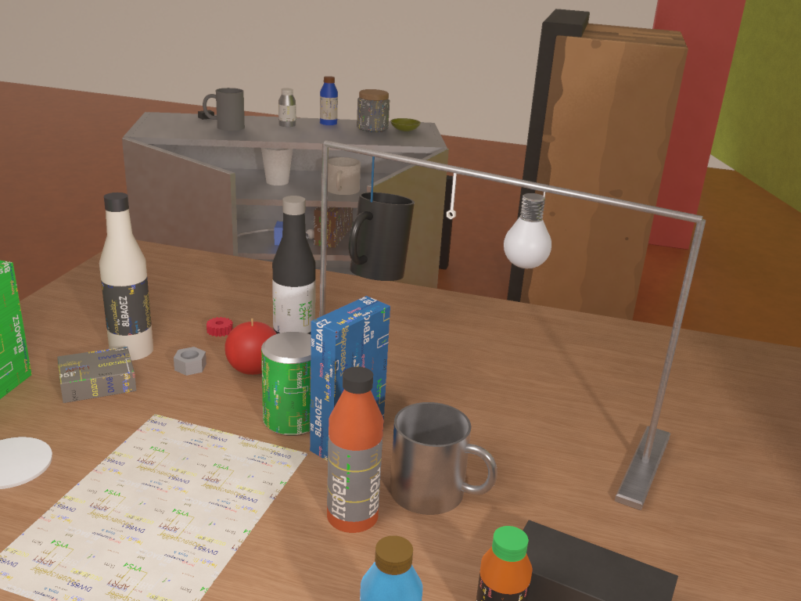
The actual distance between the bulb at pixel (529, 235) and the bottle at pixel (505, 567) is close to 37.0 centimetres.
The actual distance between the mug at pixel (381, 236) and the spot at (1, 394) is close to 52.2 centimetres.
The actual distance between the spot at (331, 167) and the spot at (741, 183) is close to 333.7 centimetres.
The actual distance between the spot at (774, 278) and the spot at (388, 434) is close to 288.0 centimetres.
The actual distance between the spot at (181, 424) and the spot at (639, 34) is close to 230.4 centimetres.
